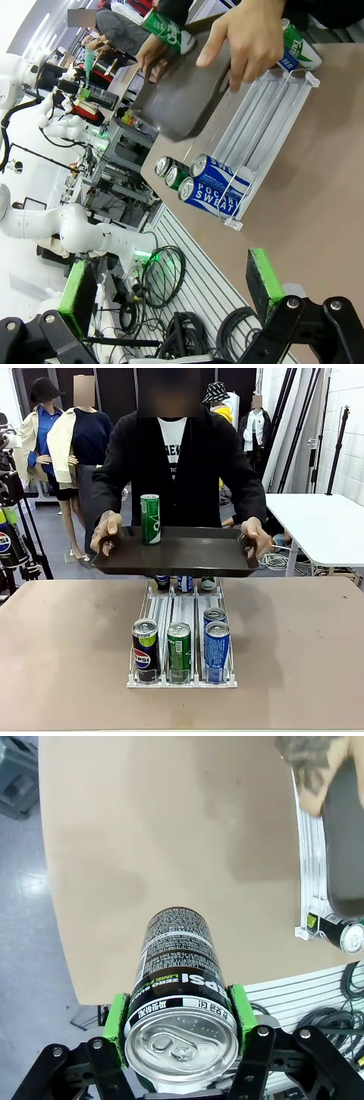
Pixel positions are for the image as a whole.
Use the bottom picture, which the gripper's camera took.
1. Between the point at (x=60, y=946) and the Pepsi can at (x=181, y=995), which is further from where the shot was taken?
The point at (x=60, y=946)
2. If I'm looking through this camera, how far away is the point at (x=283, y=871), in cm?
50.6 centimeters
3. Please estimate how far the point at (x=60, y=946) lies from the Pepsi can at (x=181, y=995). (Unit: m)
1.491 meters
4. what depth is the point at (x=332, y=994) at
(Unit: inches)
30.1 inches
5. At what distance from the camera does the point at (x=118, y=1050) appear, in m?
0.102 meters
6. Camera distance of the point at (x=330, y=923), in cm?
43.0 centimeters
